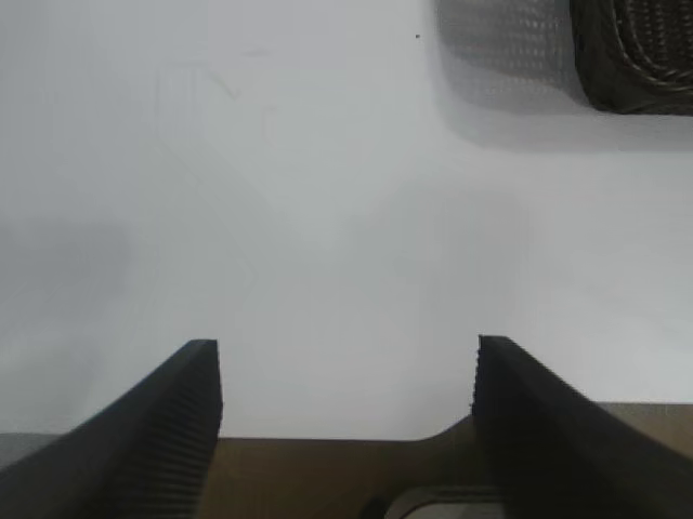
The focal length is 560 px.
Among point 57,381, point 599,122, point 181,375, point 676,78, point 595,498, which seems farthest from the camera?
point 599,122

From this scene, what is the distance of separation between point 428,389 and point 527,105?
205mm

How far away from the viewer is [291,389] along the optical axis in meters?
0.336

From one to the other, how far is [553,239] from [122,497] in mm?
337

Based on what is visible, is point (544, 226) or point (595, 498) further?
point (544, 226)

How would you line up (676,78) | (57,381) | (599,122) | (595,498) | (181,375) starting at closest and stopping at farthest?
1. (595,498)
2. (181,375)
3. (676,78)
4. (57,381)
5. (599,122)

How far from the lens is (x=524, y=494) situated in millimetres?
99

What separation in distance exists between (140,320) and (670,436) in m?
0.328

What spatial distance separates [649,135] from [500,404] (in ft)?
1.124

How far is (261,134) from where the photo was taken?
1.233 ft

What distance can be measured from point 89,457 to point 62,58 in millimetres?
385

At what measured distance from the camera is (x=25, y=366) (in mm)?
334

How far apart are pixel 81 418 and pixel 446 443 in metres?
0.215

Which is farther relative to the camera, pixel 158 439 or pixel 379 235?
pixel 379 235

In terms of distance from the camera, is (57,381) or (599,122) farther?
(599,122)

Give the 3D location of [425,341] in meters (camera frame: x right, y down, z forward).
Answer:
(0.045, 0.059, 0.346)

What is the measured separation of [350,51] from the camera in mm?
393

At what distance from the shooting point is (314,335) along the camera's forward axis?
1.130ft

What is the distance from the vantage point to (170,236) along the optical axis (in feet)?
1.169

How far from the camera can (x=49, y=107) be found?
375 mm

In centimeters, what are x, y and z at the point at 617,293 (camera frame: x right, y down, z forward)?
(16.8, 3.0, 35.7)

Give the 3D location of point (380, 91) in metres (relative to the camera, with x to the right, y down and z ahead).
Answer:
(0.019, -0.107, 0.386)

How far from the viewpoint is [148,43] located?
1.277 ft
